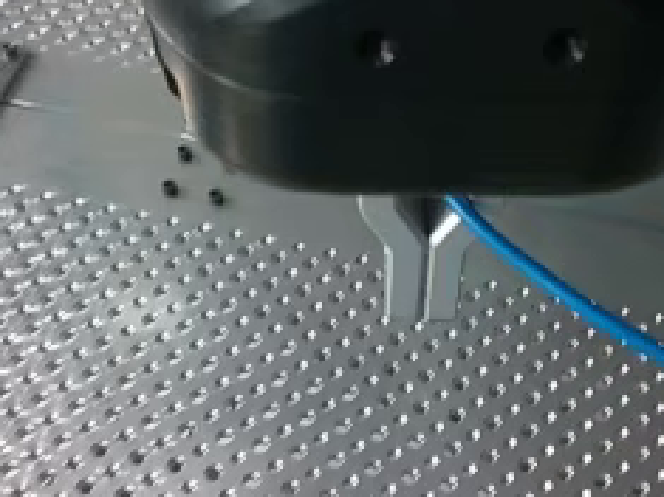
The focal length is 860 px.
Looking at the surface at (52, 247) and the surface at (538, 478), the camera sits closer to the surface at (538, 478).
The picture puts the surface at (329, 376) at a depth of 48cm.
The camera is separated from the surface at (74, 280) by 51cm.
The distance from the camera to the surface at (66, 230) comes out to 53cm.
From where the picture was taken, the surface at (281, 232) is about 53cm away.
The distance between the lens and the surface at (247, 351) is 48cm.
